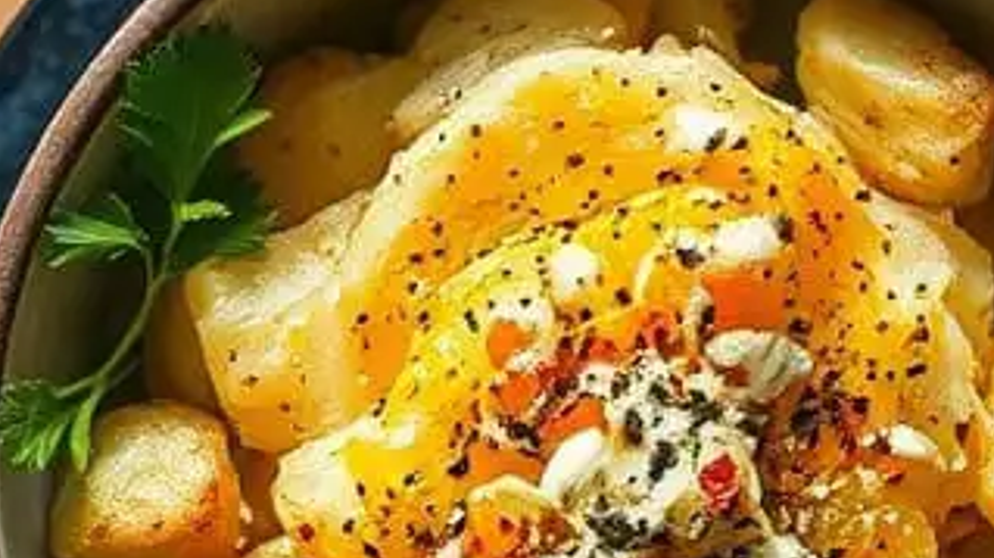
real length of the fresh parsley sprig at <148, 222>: 0.071 metres
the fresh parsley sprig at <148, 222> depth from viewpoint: 0.777 metres
